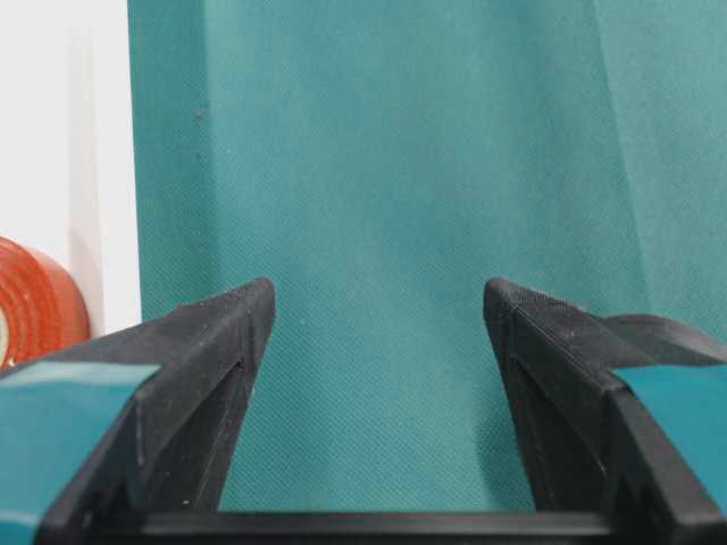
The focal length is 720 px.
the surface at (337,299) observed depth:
244 millimeters
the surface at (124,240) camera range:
213 millimeters
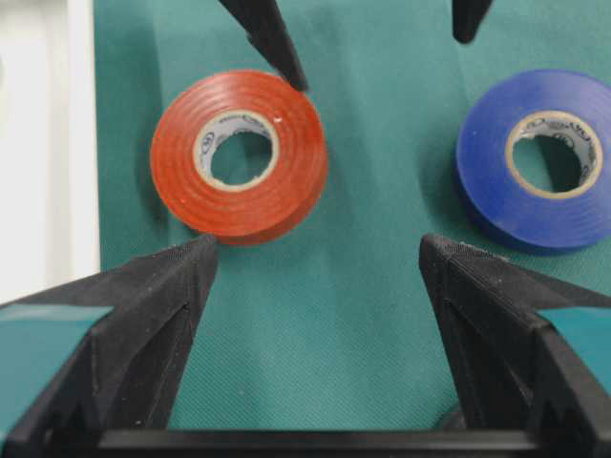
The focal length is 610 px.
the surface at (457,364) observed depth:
134 millimeters
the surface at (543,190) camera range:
253 millimeters
